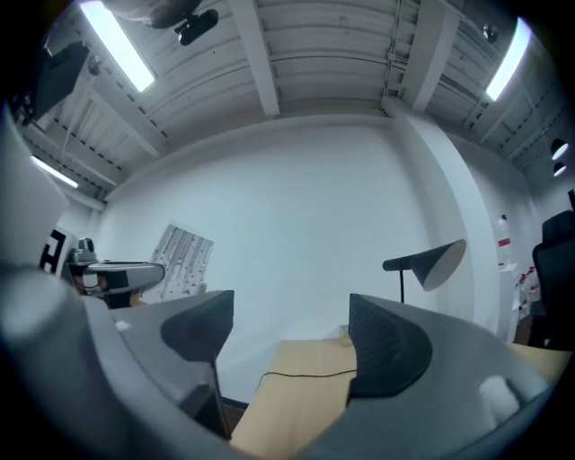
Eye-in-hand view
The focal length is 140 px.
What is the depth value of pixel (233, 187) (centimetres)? Roughly 109.6 centimetres from the viewpoint.
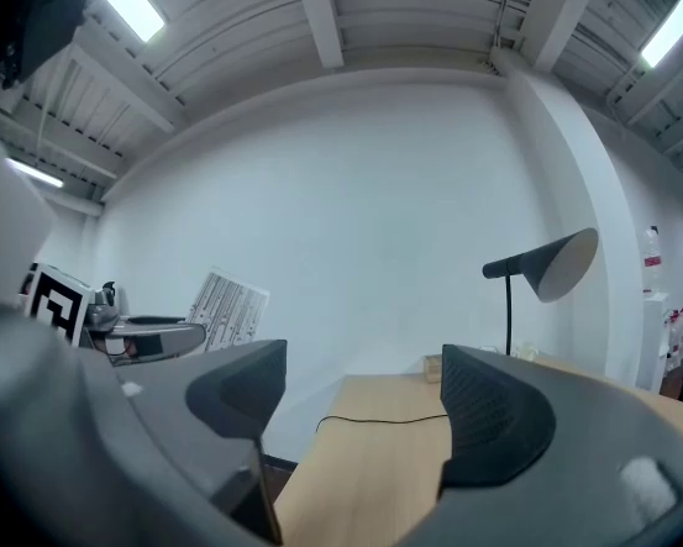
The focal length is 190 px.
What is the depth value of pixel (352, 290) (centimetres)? Roughly 87.2 centimetres from the viewpoint.
